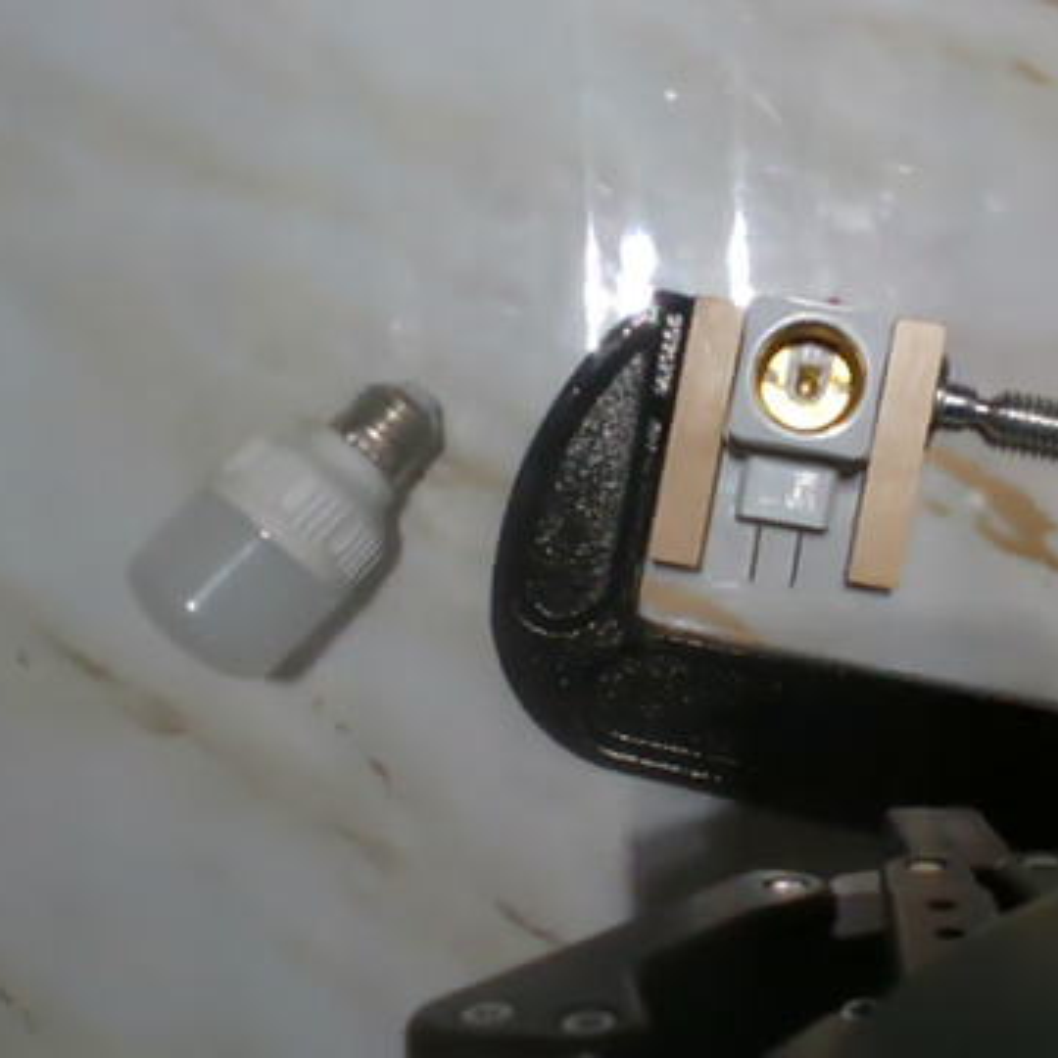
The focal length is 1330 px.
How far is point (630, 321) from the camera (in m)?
0.379
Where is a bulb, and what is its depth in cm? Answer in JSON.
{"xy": [271, 545], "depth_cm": 33.9}
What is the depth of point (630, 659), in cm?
38.1
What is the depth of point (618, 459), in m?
0.377
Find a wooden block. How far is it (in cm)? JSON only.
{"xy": [906, 409], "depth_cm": 36.9}
